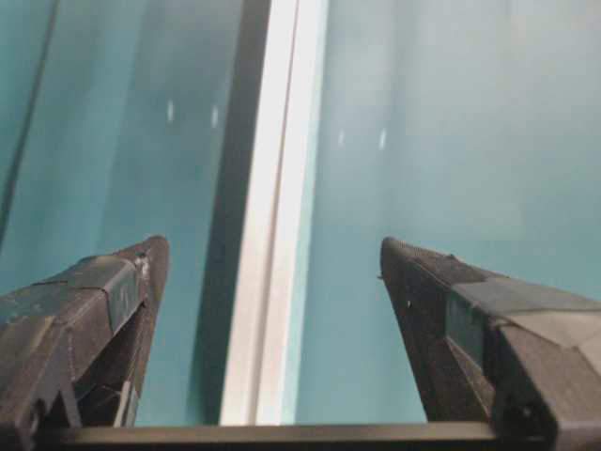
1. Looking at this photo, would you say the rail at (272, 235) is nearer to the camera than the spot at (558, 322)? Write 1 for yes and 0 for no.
0
